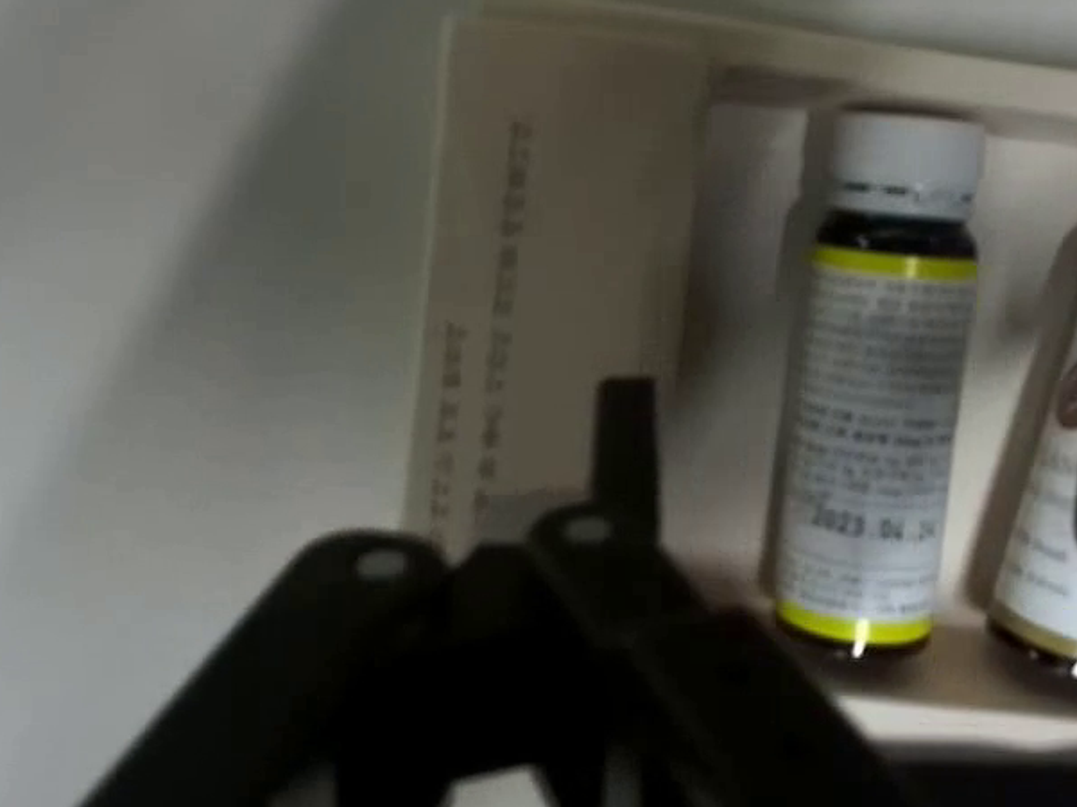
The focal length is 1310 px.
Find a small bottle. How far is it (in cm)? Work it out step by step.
Position in the image: (891, 260)
Edge pixels: (841, 653), (912, 116)
Span in pixels = √((912 - 841)² + (653 - 116)²) = 542 px
Actual span ≈ 8.0 cm
Distance = focal length × actual span / span in pixels = 1310 × 8.0 / 542 = 19.3 cm
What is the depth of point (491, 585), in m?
0.123
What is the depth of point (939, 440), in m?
0.192
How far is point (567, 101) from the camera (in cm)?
17.3
